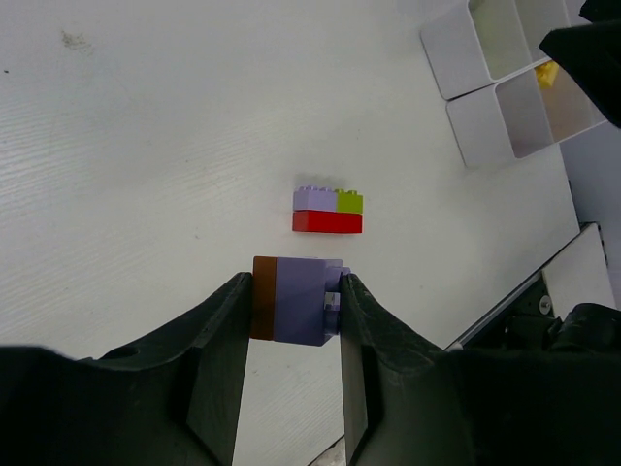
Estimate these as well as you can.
* **relative depth the surface at (155, 285) wrt the surface at (279, 317):** 17.6 centimeters.
* **distance from camera to the surface at (279, 315):** 14.1 centimeters.
* **deeper of the surface at (337, 317) and the surface at (69, 202):** The surface at (69, 202).
* **the surface at (413, 254) distance from lens:** 45.7 centimeters.
* **point-to-point distance the surface at (279, 317)–the surface at (300, 244):** 24.3 centimeters.
* **depth at the surface at (300, 244):** 38.3 centimeters.
